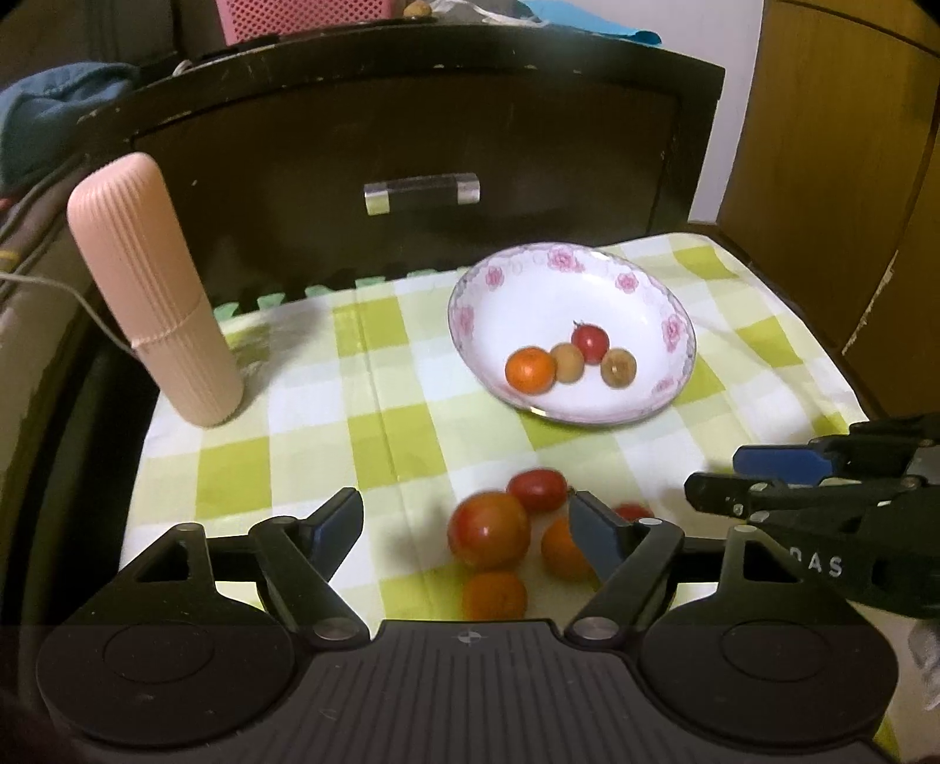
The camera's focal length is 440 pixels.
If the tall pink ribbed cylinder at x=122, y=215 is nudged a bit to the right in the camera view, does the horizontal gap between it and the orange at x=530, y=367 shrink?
yes

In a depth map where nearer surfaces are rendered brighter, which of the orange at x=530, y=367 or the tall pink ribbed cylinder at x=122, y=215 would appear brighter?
the tall pink ribbed cylinder

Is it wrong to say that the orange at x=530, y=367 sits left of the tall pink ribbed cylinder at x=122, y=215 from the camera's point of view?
yes

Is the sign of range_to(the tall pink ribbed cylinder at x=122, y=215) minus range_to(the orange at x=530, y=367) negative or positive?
negative

